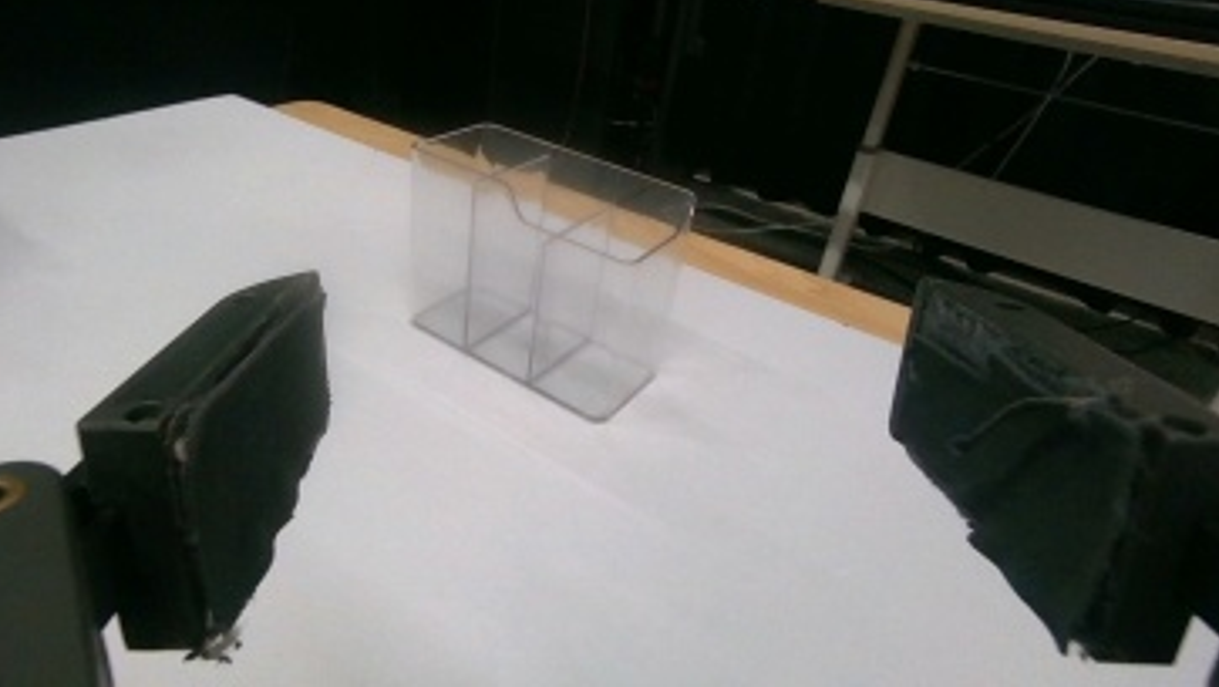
| the organizer span across | 13.3 cm |
| the organizer z-depth | 33.1 cm |
